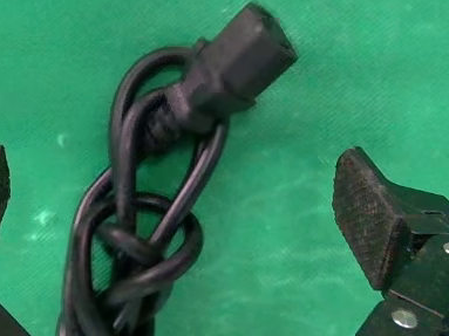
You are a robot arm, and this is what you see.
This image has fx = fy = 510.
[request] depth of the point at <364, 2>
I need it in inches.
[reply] 7.4 inches from the camera.
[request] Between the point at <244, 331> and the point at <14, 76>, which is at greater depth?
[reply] The point at <244, 331> sits farther back.
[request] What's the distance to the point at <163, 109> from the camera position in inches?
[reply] Close to 6.8 inches.
